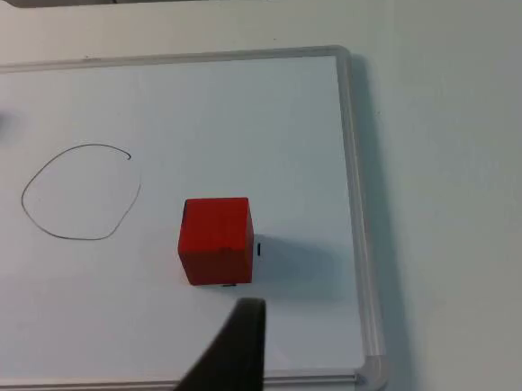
width of the circle at (80, 191) in scene (inches): 4
the circle at (80, 191)/the red cube at (215, 239) closer to camera: red cube
